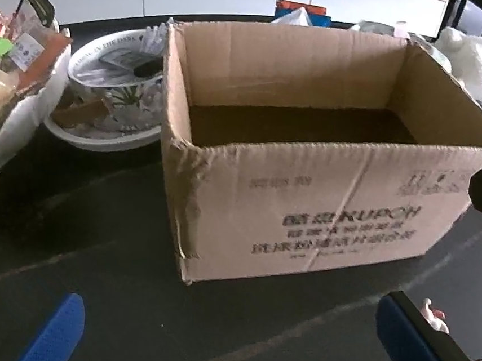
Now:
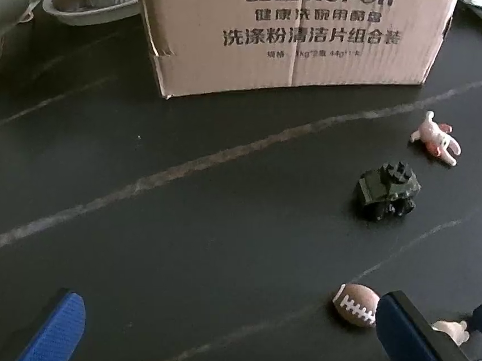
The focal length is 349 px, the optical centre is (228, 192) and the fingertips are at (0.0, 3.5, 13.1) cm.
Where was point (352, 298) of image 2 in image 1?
out of view
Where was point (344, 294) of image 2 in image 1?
out of view
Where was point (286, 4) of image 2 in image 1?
[319, 225]
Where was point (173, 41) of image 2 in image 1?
[202, 250]
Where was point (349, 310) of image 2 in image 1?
out of view
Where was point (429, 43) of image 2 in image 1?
[439, 231]
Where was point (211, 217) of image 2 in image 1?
out of view
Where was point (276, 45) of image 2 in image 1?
[300, 251]
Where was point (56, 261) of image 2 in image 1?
out of view
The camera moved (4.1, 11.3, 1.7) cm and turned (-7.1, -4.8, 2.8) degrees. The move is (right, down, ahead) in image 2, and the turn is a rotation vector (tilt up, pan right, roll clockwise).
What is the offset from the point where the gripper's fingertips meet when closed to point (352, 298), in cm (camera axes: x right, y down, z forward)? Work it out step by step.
Same point in image 1: out of view, so can't triangulate
Depth by eye ~ 16.0 cm
Right of the camera ~ 6.1 cm
Down from the camera ~ 5.3 cm
Offset = (right, down, depth) - fingertips = (6.1, 5.3, 16.0) - (0.0, 3.5, 13.1) = (6.1, 1.8, 2.9) cm
Would closing now pinch that exact spot? no
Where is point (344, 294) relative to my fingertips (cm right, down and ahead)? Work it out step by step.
Same point in image 1: out of view, so can't triangulate
Depth by eye ~ 16.3 cm
Right of the camera ~ 5.8 cm
Down from the camera ~ 5.2 cm
Offset = (right, down, depth) - fingertips = (5.8, 5.2, 16.3) - (0.0, 3.5, 13.1) = (5.8, 1.7, 3.2) cm
Would closing now pinch that exact spot? no
